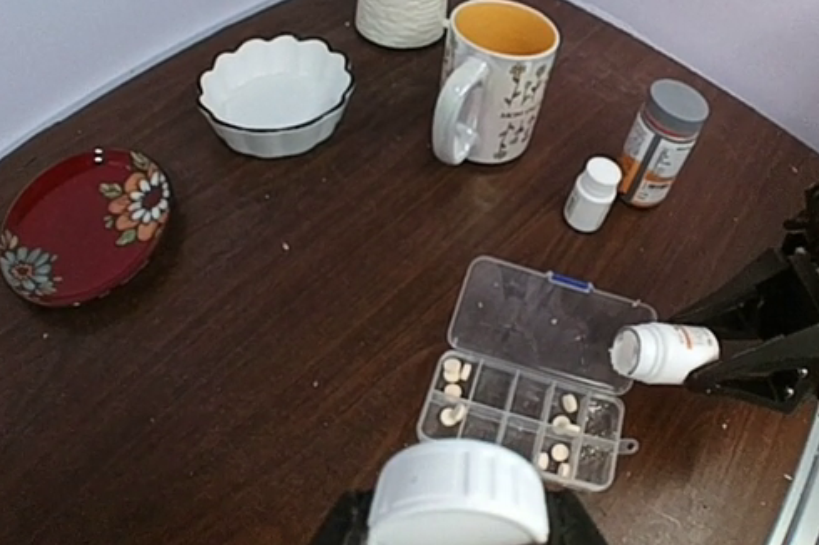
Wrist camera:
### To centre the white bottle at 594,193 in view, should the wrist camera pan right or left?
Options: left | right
right

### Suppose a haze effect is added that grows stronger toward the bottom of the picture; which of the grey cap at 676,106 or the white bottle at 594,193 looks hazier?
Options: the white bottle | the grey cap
the white bottle

